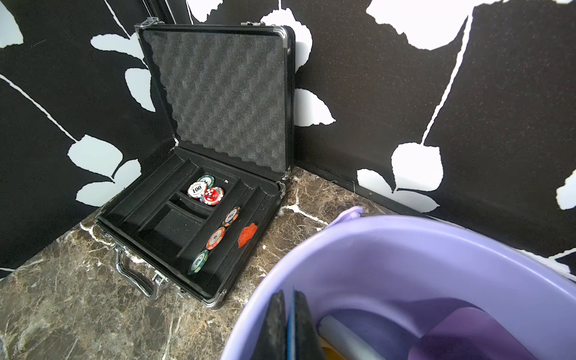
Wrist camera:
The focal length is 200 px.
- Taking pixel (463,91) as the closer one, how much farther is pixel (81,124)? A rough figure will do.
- ~7in.
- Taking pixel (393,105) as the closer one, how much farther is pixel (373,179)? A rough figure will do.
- ~4in.
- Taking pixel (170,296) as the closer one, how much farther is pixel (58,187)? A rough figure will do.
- ~4in.
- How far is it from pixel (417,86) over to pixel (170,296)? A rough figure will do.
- ~17in.
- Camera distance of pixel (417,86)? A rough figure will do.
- ~10in.
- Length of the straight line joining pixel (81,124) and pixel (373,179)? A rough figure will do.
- ~23in.
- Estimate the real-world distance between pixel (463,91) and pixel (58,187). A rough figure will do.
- ~27in.
